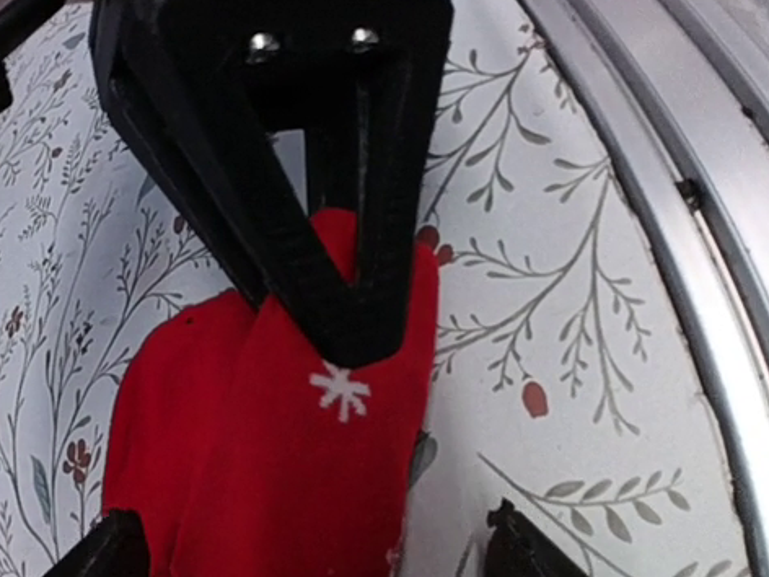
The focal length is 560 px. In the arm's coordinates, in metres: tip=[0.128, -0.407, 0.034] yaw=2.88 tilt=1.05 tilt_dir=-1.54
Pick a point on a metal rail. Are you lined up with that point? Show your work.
Metal rail: pixel (707, 204)
Going straight down, the gripper lands at: (314, 542)
Gap right in the picture: about 0.095 m
Gap up in the picture: about 0.067 m
Picture right, in the arm's axes = (cos(yaw), sin(yaw)) = (cos(2.88), sin(2.88)) = (-0.966, 0.259)
Picture up, in the arm's axes = (-sin(yaw), cos(yaw)) = (-0.259, -0.966)
Move = gap right * picture right + gap up * picture up = 0.095 * (-0.966, 0.259) + 0.067 * (-0.259, -0.966) = (-0.109, -0.040) m
New position = tip + move = (0.128, -0.407) + (-0.109, -0.040) = (0.019, -0.447) m
Distance to move = sqrt((-0.109)^2 + (-0.040)^2) = 0.116 m
Lined up (within 0.02 m)? 0.116 >= 0.02, so no
